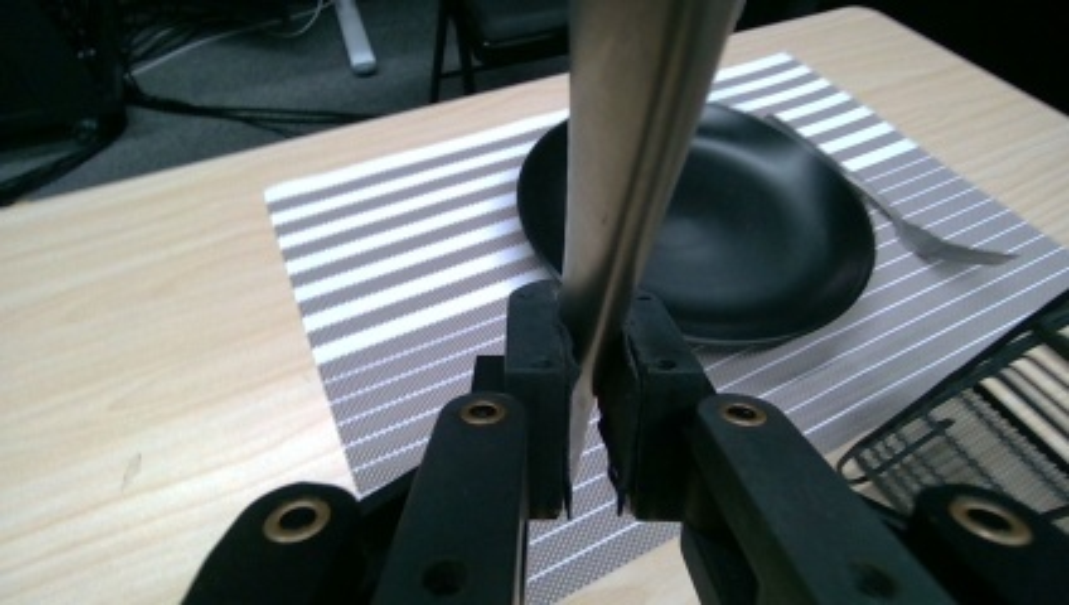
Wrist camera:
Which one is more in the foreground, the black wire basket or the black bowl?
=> the black wire basket
